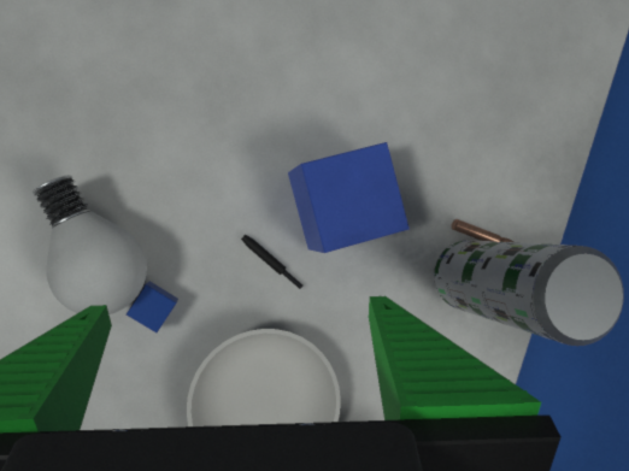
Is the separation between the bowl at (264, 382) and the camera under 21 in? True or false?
true

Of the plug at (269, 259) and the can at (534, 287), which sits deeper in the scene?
plug

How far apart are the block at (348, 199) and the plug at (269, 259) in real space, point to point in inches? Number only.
3.1

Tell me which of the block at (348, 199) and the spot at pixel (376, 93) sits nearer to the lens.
block at (348, 199)

